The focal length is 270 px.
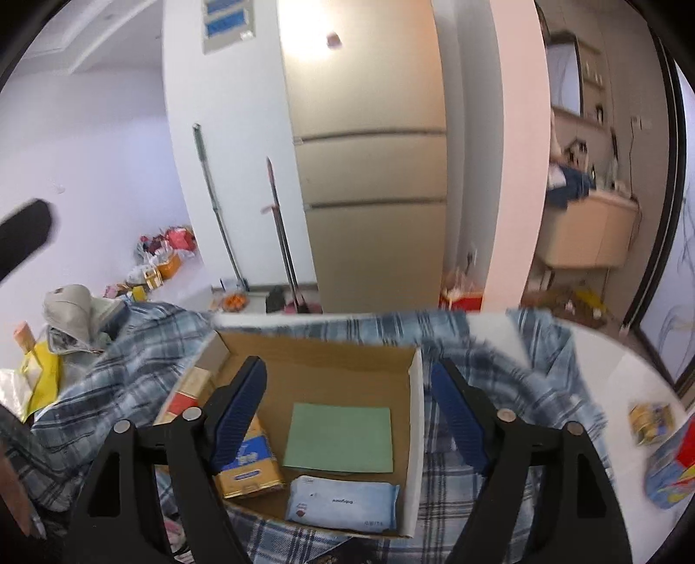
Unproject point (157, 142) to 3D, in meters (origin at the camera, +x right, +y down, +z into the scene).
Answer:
(-2.247, -1.756, 2.206)

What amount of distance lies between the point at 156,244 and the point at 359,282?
241.2cm

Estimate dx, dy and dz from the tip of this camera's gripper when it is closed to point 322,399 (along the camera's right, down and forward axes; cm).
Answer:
(-2.6, 7.8, 13.3)

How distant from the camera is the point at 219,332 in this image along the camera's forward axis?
301 millimetres

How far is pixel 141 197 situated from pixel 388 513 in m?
3.330

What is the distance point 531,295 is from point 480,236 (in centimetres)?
73.3

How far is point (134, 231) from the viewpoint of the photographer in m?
2.182

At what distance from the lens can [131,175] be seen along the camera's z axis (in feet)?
6.562

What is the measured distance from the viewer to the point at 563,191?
2.648ft

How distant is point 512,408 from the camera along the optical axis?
203 mm

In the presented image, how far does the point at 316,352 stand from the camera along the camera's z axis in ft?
0.941

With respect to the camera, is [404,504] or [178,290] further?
[178,290]

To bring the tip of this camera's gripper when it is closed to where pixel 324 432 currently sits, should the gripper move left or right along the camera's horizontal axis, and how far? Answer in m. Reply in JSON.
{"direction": "left", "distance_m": 0.021}

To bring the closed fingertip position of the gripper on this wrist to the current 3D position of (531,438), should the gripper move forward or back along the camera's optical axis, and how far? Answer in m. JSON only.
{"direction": "back", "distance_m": 0.072}

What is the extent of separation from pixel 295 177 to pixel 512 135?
1102mm

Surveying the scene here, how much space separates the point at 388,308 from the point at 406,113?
0.796m

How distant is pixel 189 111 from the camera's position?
111.7cm

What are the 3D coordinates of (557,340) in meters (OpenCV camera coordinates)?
(0.271, 0.065, 0.259)

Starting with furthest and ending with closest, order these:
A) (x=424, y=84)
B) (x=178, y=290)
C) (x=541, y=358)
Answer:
(x=178, y=290), (x=424, y=84), (x=541, y=358)

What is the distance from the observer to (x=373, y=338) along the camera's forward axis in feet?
1.105

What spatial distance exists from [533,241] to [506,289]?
11.07 inches

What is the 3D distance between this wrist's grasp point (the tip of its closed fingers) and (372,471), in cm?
13.7

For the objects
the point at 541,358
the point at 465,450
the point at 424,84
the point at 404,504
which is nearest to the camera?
the point at 465,450

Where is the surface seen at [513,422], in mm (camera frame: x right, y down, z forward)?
(53, 42, 65)

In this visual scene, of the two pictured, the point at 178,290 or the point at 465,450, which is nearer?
the point at 465,450

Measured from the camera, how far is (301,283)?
1747 mm

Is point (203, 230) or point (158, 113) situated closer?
point (203, 230)
